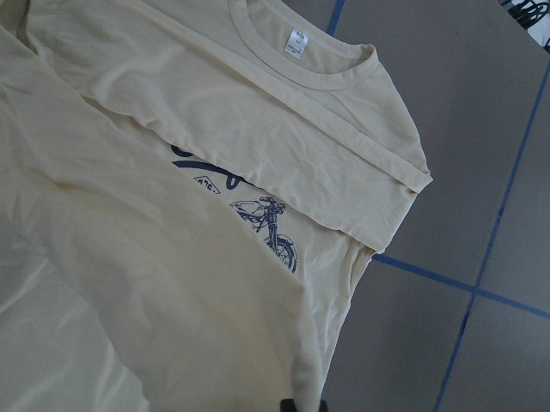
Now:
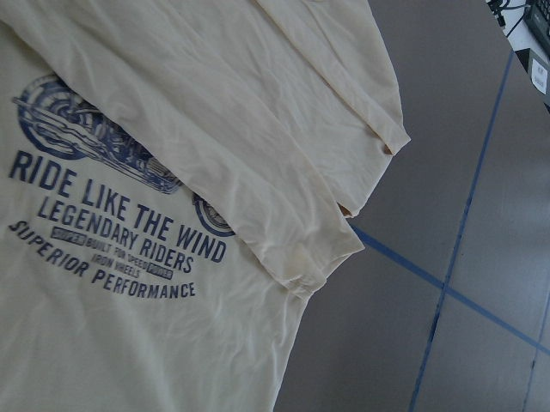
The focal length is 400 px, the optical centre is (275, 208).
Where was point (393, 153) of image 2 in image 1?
[417, 192]
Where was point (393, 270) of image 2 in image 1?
[422, 284]
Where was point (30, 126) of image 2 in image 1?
hidden
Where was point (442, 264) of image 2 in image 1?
[471, 271]
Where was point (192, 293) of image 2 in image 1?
hidden
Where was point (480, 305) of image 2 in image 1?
[514, 299]
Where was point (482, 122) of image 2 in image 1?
[514, 138]
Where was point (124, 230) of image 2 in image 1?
hidden
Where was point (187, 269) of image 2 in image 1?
hidden
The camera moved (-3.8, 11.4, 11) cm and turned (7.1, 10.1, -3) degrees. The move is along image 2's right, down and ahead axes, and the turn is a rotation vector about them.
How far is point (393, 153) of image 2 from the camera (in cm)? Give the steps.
Same point in image 1: (417, 192)
Lens distortion: small
With the camera's turn undone = (417, 192) rotated by (-7.1, -10.1, 3) degrees = (341, 247)
Parallax in y = 247 − 153 = 94 px
Pixels from centre = 247 − 208 = 39 px
Depth = (focal length × move down − pixels from centre × move ahead) / parallax = (400 × 11.4 − 39 × 11) / 94 = (4560 − 429) / 94 = 4131 / 94 = 43.9 cm
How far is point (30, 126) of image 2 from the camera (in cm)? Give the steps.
Same point in image 1: hidden, so can't triangulate
Depth ≈ 23.1 cm
